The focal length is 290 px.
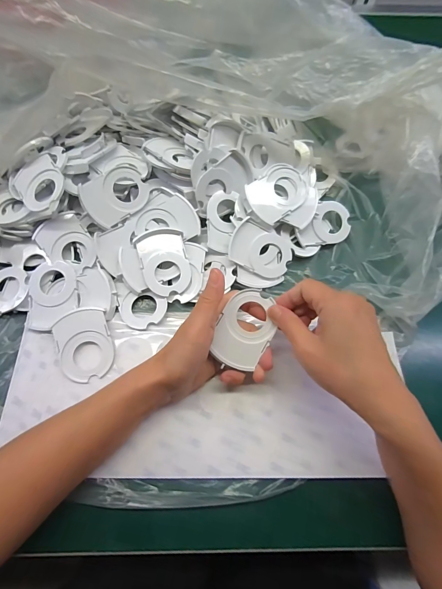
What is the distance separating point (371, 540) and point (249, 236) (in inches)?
12.24

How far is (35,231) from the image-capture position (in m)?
0.339

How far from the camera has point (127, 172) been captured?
341mm

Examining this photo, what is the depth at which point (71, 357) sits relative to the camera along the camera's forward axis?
0.306 m

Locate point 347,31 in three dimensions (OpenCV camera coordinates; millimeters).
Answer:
(148, -310, 344)

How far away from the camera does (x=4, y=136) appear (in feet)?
1.042

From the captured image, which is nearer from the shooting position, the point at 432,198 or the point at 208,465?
the point at 208,465

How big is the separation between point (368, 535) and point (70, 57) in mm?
563

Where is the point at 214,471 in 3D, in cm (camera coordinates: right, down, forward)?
(-0.7, 16.4, 27.6)

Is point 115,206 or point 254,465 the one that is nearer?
point 254,465

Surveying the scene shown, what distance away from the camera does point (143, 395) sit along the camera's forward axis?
0.251 m

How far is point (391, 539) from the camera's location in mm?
263

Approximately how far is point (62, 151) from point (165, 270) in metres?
0.187

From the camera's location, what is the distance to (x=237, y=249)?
1.142 feet

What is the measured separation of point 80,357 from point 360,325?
271mm

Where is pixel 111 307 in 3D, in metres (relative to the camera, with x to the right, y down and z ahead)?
(-0.125, 0.015, 0.328)

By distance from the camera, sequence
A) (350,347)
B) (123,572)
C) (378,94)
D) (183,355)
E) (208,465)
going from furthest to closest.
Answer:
(123,572), (378,94), (208,465), (183,355), (350,347)

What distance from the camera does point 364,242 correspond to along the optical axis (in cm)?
39.4

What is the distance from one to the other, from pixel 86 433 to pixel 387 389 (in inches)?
9.16

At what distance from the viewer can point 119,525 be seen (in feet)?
0.881

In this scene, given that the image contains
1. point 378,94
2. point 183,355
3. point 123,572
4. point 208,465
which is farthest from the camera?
point 123,572

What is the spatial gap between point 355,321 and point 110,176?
30.0cm

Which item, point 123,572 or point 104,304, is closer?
point 104,304
